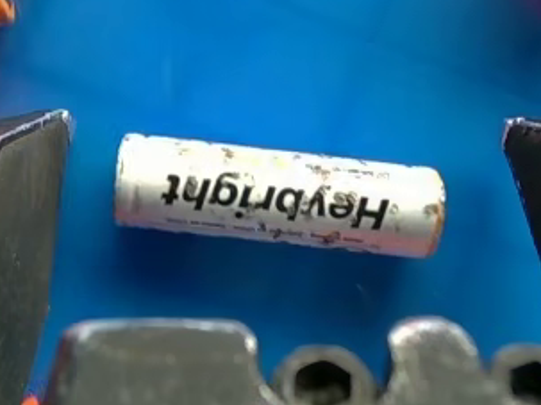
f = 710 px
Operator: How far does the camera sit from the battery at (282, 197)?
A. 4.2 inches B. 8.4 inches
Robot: A. 4.2 inches
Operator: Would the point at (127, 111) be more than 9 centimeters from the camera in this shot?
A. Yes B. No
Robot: A. Yes
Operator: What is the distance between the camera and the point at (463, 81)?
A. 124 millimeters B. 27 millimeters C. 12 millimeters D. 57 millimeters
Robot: A. 124 millimeters
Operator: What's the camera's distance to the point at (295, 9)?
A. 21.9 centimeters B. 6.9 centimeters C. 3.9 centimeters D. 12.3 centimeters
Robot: D. 12.3 centimeters
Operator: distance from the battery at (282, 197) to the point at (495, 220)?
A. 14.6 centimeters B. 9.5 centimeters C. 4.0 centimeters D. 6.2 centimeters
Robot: C. 4.0 centimeters
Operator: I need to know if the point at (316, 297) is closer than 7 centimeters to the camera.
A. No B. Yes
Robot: A. No
